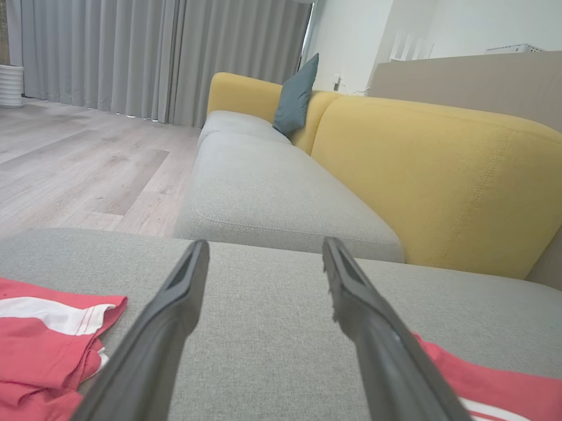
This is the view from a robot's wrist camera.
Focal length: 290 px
[request] is the camera less than 40 inches away from the yellow-backed sofa seen at 442,174
Reply YES or NO.
[reply] YES.
[request] How far away from the viewer does point 311,197 sit (inches)?
[reply] Approx. 30.7 inches.
[request] camera to point 123,28 distance pls
(in inches)
[reply] Approx. 119.4 inches.
